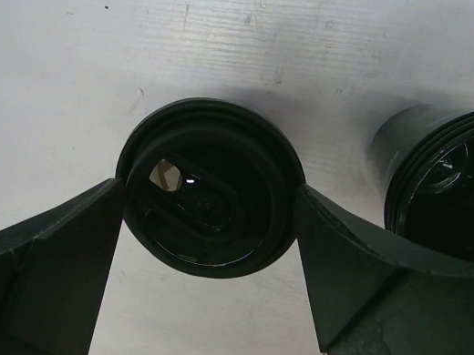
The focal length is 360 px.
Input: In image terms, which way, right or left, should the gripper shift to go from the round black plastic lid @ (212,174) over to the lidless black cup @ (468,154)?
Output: right
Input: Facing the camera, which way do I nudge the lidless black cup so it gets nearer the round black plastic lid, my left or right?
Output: right
